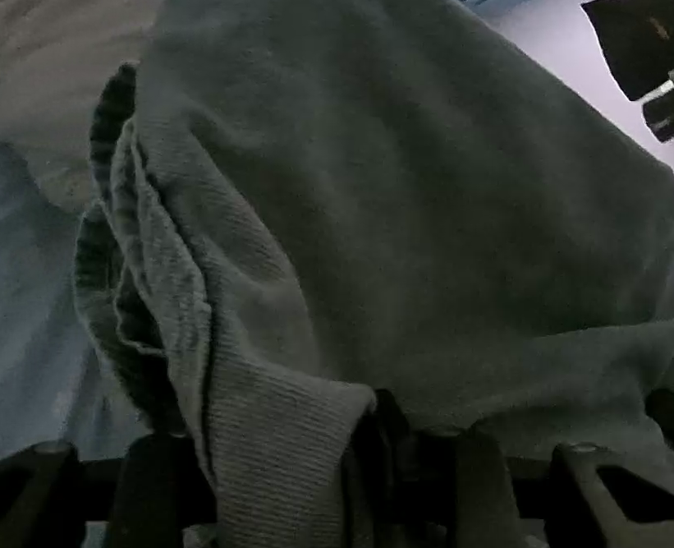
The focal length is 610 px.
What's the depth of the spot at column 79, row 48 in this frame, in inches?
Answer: 13.9
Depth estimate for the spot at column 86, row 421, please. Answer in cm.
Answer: 44.1
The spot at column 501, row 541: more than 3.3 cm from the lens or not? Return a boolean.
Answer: true
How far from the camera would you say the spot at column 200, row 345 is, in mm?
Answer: 99
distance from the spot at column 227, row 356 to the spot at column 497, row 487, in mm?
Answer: 48
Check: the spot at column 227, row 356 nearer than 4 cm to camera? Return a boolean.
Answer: false
